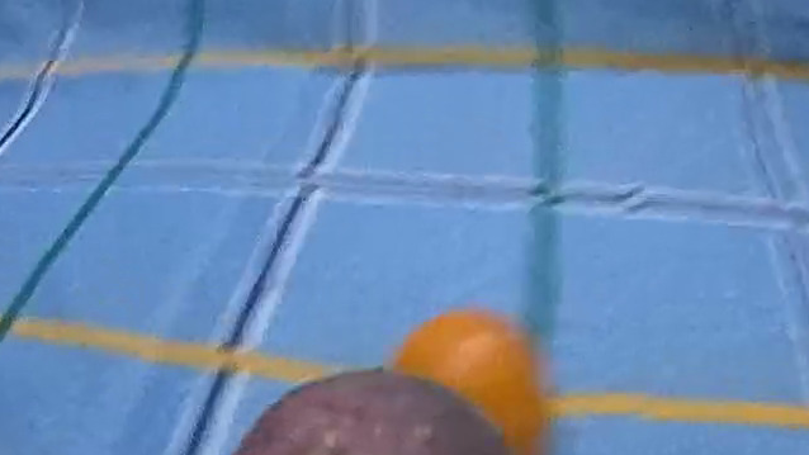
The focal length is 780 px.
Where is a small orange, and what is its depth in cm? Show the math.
Position in the image: (471, 350)
Edges: (425, 323), (547, 417)
Size in the image = sqrt((547 - 425)^2 + (417 - 323)^2) = 154 px
True size: about 3.1 cm
Depth = focal length * true size / size in the image = 780 * 3.1 / 154 = 15.7 cm
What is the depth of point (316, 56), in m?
0.312
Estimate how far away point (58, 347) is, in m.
0.211
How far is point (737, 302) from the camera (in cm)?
18.9
